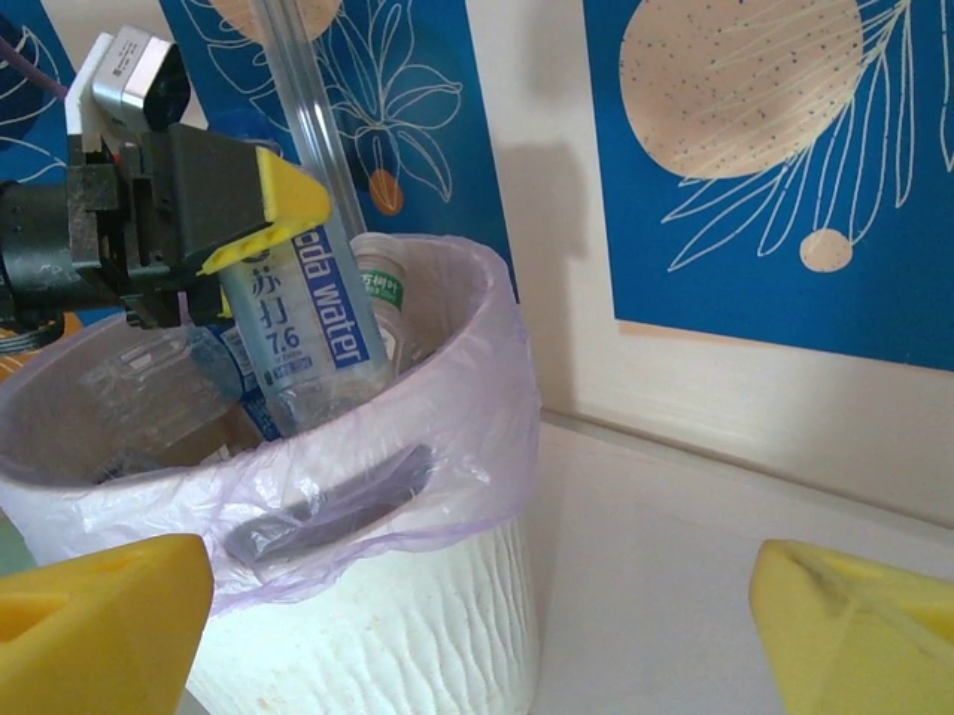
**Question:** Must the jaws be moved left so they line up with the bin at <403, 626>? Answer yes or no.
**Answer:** yes

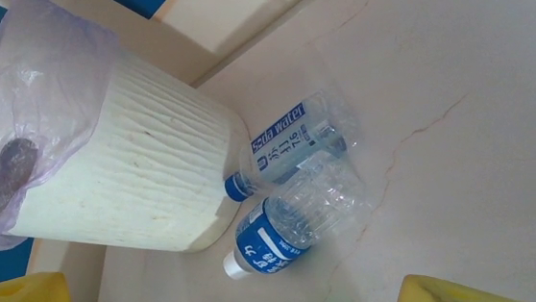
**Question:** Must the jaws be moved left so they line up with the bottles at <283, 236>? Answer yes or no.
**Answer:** no

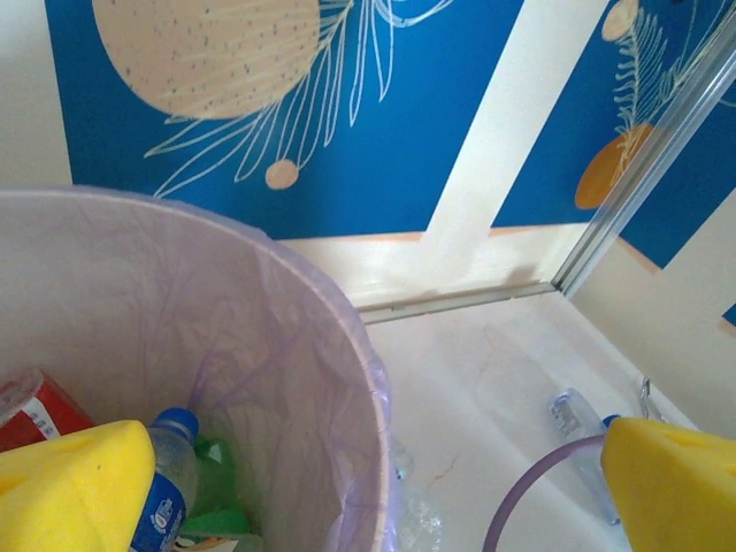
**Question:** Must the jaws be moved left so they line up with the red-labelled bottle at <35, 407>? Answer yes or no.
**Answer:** yes

